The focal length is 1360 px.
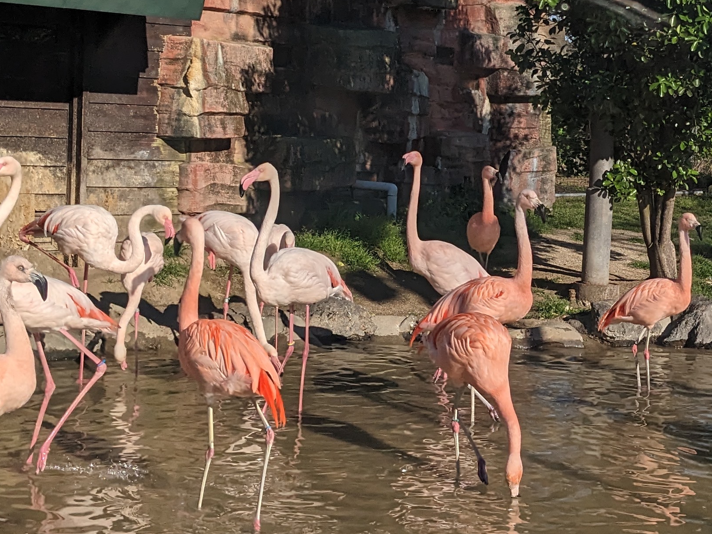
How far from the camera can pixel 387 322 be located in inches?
449

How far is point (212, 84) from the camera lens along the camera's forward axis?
1289 centimetres

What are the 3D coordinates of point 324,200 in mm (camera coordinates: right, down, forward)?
(-323, -698, 14430)

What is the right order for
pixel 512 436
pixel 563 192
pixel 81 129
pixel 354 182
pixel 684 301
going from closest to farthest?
pixel 512 436, pixel 684 301, pixel 81 129, pixel 354 182, pixel 563 192

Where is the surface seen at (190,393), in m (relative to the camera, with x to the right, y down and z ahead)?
(-1.05, 0.80, 9.10)

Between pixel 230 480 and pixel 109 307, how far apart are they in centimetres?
421

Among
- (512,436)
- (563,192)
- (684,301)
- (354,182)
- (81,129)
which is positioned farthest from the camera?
(563,192)

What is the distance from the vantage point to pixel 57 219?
10.0 metres

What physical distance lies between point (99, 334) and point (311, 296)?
5.52ft

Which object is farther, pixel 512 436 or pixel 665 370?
pixel 665 370

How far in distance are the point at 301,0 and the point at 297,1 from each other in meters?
0.06

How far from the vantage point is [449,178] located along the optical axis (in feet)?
59.0

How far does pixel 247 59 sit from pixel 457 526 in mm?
7914

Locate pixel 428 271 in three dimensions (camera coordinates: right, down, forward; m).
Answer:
(0.52, 0.03, 9.82)

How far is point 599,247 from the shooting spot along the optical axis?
41.7 feet

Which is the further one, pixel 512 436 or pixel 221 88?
pixel 221 88

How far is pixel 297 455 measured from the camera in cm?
749

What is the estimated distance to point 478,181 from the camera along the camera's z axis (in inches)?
706

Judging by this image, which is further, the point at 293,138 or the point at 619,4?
the point at 293,138

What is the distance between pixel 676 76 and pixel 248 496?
604 cm

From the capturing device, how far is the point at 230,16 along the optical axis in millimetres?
13183

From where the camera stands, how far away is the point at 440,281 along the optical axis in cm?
976

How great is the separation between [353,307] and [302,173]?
2.97m
